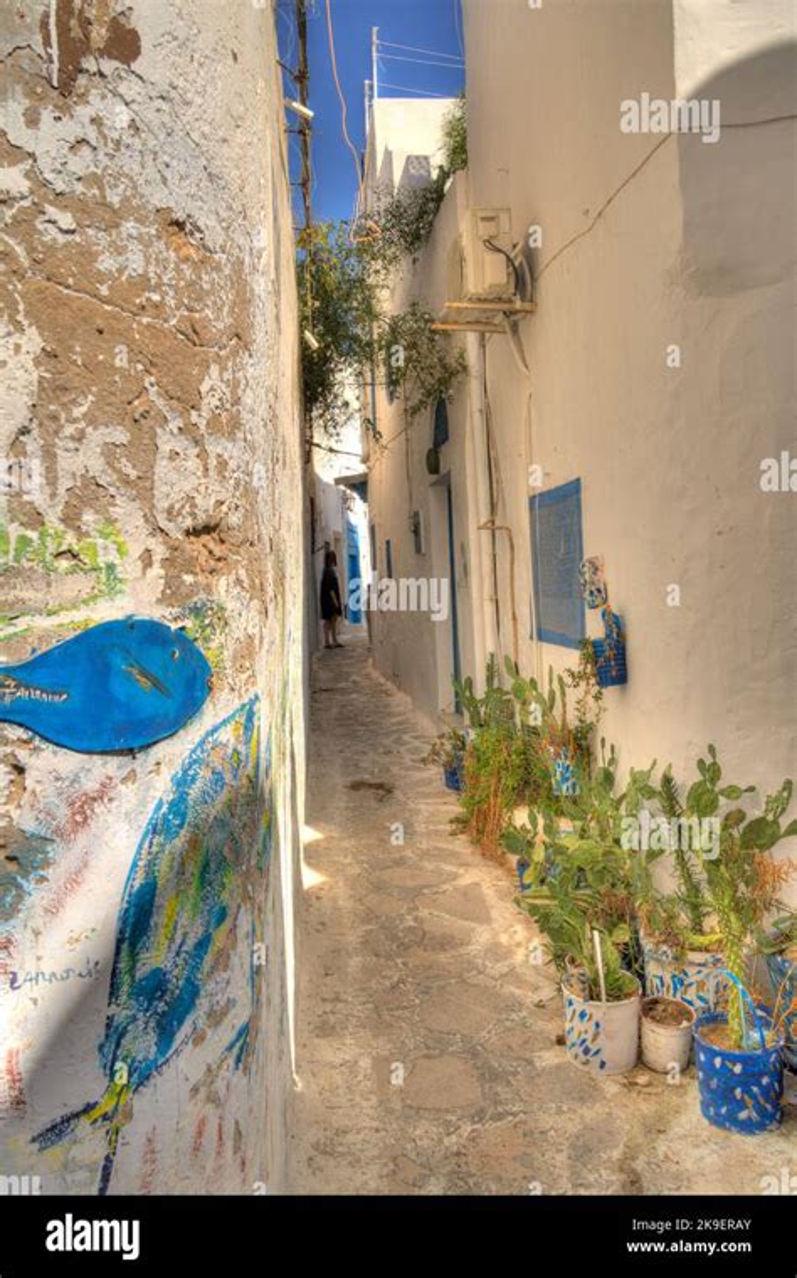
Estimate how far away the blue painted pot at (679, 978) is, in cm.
312.3
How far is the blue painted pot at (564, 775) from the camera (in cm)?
462.5
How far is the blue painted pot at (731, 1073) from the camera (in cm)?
266.6
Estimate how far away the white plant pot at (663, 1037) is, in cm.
301.0
